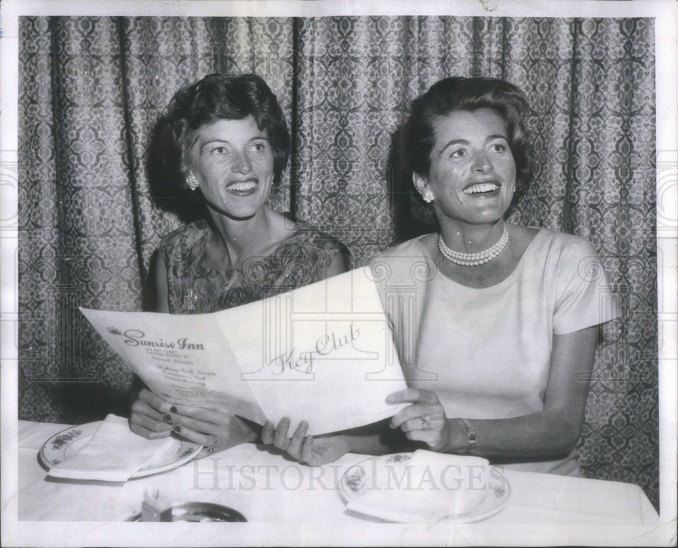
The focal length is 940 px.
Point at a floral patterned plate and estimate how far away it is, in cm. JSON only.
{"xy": [401, 477], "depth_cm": 143.8}
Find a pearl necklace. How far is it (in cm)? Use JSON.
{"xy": [475, 256], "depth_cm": 146.0}
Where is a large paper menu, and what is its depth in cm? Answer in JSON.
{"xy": [270, 355], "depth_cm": 142.1}
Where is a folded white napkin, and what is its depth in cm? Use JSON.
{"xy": [426, 489], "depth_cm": 144.4}
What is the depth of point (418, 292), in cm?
146.1
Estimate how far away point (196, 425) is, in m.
1.44
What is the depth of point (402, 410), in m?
1.41
